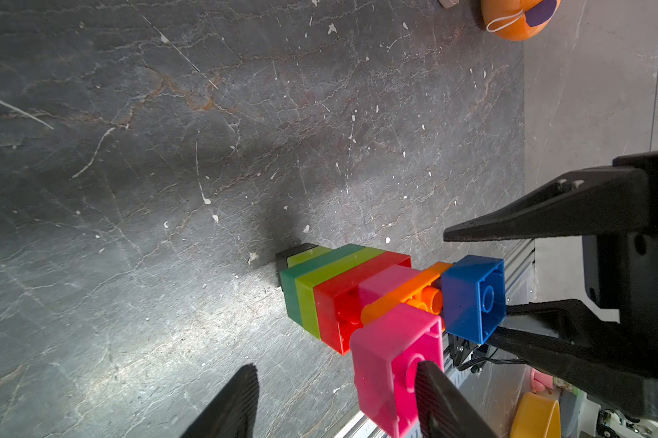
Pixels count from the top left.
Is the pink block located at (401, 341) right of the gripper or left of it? right
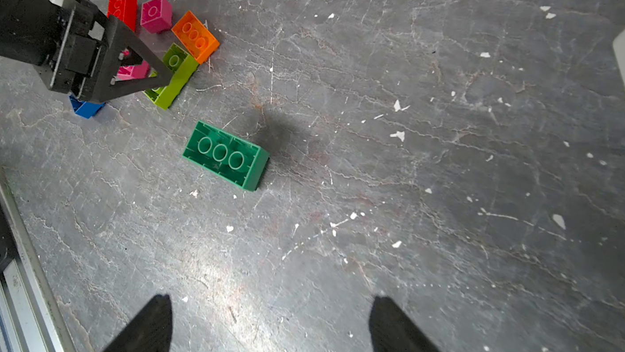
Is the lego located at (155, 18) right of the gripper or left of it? left
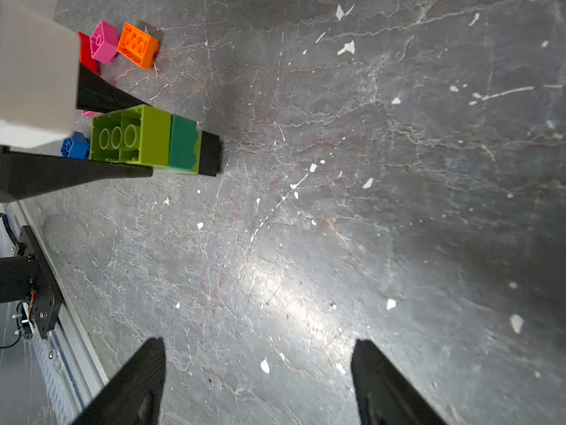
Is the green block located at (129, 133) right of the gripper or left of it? left
